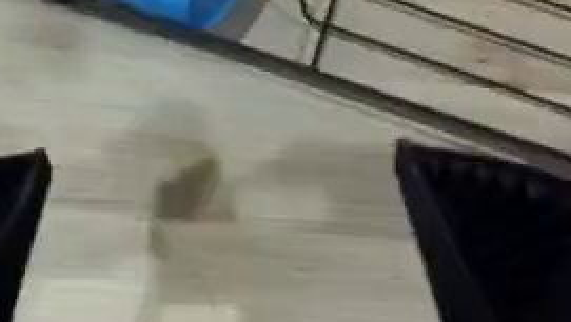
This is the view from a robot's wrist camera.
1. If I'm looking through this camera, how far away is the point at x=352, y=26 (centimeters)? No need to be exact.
45
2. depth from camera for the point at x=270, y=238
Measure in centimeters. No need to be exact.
44
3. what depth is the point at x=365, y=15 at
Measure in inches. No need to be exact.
18
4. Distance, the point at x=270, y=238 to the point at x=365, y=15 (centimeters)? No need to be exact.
14
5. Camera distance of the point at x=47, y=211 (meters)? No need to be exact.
0.43
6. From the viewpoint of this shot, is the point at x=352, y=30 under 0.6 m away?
yes
